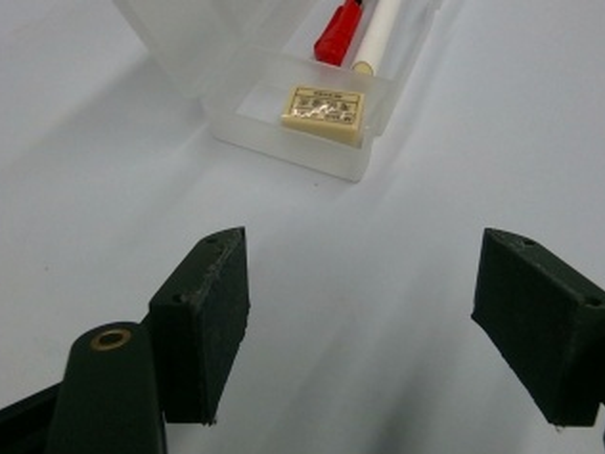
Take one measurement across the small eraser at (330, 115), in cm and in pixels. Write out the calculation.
Real span ≈ 3.2 cm
Opposite edges: (285, 110), (361, 119)
Span in the image = √((361 - 285)² + (119 - 110)²) = 77 px
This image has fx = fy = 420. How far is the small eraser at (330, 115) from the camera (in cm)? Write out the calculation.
Depth = focal length × real span / span in the image = 420 × 3.2 / 77 = 17.5 cm
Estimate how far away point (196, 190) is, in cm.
16.7
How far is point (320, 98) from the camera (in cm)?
17.6
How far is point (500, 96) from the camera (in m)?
0.195
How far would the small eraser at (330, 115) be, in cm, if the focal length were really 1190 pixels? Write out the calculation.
Depth = focal length × real span / span in the image = 1190 × 3.2 / 77 = 49.5 cm
